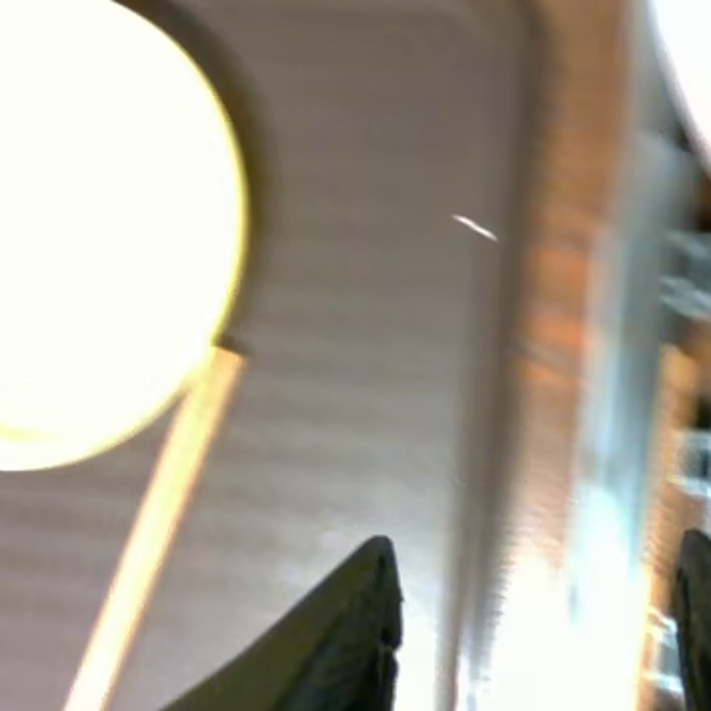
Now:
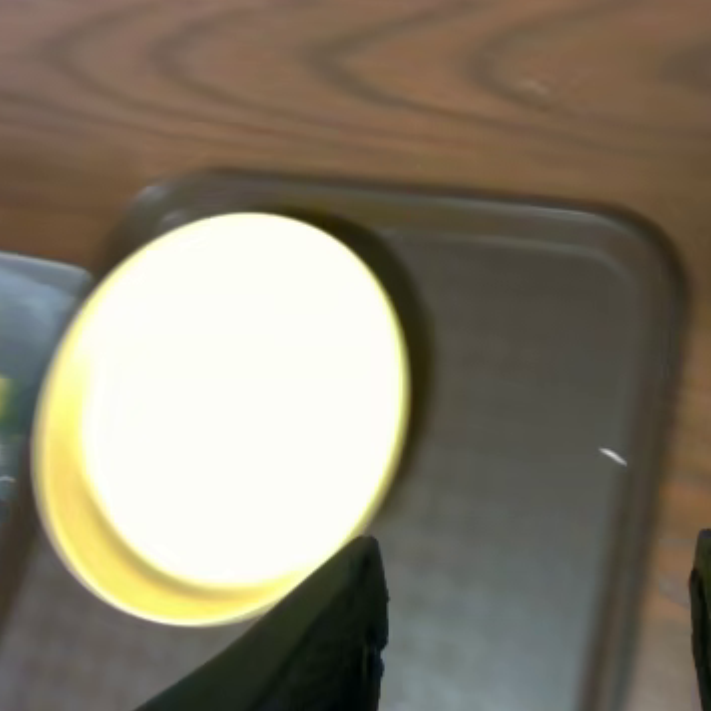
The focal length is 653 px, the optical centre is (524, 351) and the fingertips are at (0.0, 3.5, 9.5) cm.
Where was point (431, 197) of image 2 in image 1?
out of view
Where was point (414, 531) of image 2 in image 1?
[272, 333]
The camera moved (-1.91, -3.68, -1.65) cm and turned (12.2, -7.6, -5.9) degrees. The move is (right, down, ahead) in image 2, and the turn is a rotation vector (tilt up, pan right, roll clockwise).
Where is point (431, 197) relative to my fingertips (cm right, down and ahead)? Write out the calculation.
Match in image 1: out of view, so can't triangulate
Depth ≈ 30.9 cm
Right of the camera = (x - centre x) * depth / focal length = (431 - 524) * 30.9 / 653 = -4.4 cm
Down from the camera = (y - centre y) * depth / focal length = (197 - 351) * 30.9 / 653 = -7.3 cm
From the fingertips = (right, down, depth) - fingertips = (-4.4, -7.3, 30.9) - (0.0, 3.5, 9.5) = (-4.4, -10.8, 21.4) cm
Between the fingers? no
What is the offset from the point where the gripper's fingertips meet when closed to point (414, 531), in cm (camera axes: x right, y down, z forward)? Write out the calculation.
Match in image 1: (272, 333)
Lens distortion: small
With the camera's turn undone = (272, 333) rotated by (-12.2, 7.6, 5.9) degrees = (361, 450)
Disparity in y = 450 - 531 = -81 px
Pixels from centre = 450 - 351 = 99 px
Depth = (focal length * move down - pixels from centre * move ahead) / disparity = (653 * (-3.68) - 99 * (-1.65)) / (-81) = (-2403.04 - (-163.35)) / (-81) = -2239.69 / (-81) = 27.7 cm
Right of the camera = (x - centre x) * depth / focal length = (414 - 524) * 27.7 / 653 = -4.7 cm
Down from the camera = (y - centre y) * depth / focal length = (531 - 351) * 27.7 / 653 = 7.6 cm
From the fingertips = (right, down, depth) - fingertips = (-4.7, 7.6, 27.7) - (0.0, 3.5, 9.5) = (-4.7, 4.1, 18.2) cm
Between the fingers? no
